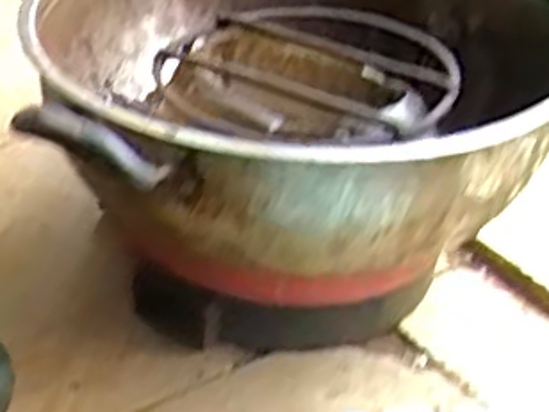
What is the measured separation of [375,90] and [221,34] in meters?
0.113

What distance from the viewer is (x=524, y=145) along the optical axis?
53.8 centimetres

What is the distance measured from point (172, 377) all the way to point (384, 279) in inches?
5.57

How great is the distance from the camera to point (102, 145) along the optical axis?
1.549 ft

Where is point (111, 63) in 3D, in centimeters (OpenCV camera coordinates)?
(-11.4, -10.0, 70.8)

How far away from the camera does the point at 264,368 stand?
0.617 metres

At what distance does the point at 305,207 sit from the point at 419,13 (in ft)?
0.885

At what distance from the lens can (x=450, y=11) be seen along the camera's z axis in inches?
27.83

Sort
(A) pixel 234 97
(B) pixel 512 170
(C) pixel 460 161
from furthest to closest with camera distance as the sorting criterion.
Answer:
(A) pixel 234 97 > (B) pixel 512 170 > (C) pixel 460 161

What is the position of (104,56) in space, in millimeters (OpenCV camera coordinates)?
(-118, -104, 704)

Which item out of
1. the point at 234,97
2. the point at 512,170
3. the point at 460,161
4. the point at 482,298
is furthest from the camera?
the point at 482,298

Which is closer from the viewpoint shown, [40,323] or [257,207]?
[257,207]

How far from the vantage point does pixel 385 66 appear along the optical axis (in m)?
0.632

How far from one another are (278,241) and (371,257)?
0.051m

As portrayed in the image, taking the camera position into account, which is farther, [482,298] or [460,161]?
[482,298]

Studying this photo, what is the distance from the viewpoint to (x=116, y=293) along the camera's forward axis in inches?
26.11

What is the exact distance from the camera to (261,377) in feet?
2.007

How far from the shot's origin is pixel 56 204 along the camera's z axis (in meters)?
0.732

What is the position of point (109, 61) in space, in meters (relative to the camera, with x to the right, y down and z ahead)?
(-0.115, -0.101, 0.707)

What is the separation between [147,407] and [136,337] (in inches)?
2.19

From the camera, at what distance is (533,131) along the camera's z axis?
52.7 centimetres

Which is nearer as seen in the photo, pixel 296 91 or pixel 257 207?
pixel 257 207

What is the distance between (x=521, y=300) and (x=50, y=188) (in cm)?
34.1
